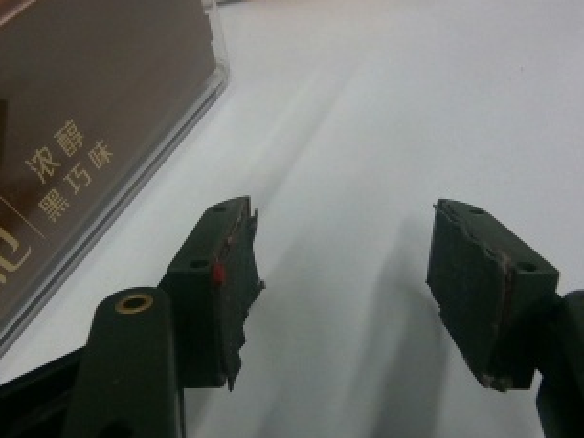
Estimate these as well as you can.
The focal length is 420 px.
**From the viewpoint of this shot, is the long brown box at (x=22, y=132) under 13cm away?**
yes

**Check whether the distance from the camera to the point at (x=334, y=284) exceeds 5cm.**
yes

**The point at (x=52, y=379) and the point at (x=531, y=62): which one is nearer to the camera?**
the point at (x=52, y=379)

**what depth is the point at (x=284, y=56) at**
~16.7cm

**Does the camera see the point at (x=301, y=211) from a shorter distance than the point at (x=468, y=398)?**
no

**Does the point at (x=56, y=276) fall at a range of less than 20cm from the camera?**
yes

**Estimate how far the point at (x=56, y=276) lies from the long brown box at (x=22, y=132) in the physical scene.**
~4.1cm

